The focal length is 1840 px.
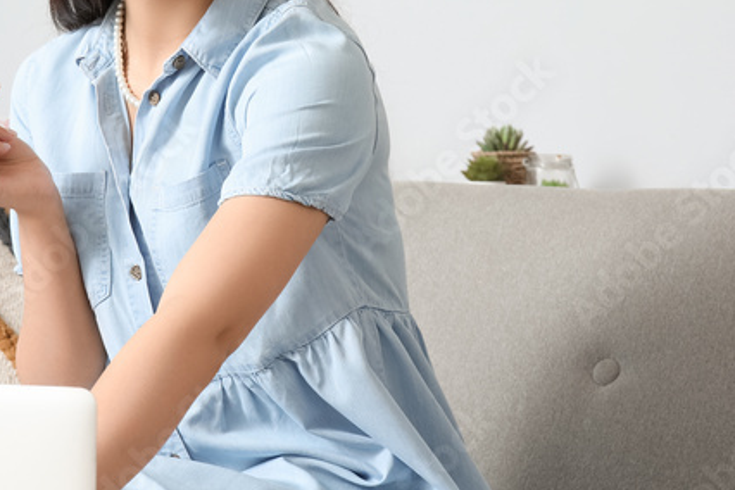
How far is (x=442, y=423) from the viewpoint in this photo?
1543mm

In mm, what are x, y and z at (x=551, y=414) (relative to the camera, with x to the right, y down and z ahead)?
(186, 172, 1884)

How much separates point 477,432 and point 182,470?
583 mm

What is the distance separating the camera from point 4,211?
6.82 ft

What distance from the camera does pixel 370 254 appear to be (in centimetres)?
152

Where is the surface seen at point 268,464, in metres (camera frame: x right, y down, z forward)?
(-0.08, 0.18, 1.47)

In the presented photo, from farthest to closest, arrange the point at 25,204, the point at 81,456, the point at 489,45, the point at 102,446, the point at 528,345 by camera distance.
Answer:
1. the point at 489,45
2. the point at 528,345
3. the point at 25,204
4. the point at 102,446
5. the point at 81,456

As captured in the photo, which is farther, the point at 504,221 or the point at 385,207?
the point at 504,221

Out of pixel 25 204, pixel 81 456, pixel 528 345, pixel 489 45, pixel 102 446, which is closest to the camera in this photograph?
pixel 81 456

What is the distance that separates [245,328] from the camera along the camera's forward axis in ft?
4.29

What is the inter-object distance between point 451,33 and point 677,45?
346mm

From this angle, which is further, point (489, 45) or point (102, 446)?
point (489, 45)

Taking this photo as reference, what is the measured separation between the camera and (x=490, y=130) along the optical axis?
2624mm

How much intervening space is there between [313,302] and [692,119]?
1.21 m

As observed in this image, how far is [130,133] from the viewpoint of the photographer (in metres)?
1.55

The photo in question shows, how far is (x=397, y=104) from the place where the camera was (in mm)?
2777

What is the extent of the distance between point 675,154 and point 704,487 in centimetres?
85

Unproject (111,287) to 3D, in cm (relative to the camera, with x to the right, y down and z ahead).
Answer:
(-21, 4, 152)

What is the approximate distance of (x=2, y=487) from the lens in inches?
38.9

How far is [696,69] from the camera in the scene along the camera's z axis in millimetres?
2560

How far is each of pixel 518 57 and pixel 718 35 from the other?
0.96 ft

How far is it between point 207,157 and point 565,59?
1.25 meters

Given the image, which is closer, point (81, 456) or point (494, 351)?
point (81, 456)
